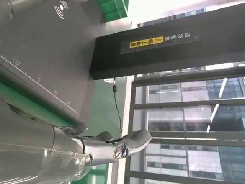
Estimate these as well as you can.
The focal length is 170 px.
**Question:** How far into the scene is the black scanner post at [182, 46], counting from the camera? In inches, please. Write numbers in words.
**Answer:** sixteen inches

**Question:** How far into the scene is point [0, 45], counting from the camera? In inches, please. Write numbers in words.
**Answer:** nine inches

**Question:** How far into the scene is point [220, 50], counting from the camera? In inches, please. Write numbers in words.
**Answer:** fifteen inches

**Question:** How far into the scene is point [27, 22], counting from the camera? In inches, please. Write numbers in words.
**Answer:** ten inches

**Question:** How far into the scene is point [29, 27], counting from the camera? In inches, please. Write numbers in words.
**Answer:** eleven inches

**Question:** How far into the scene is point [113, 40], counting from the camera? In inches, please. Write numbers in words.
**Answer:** nineteen inches

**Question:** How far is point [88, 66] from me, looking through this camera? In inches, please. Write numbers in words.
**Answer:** eighteen inches

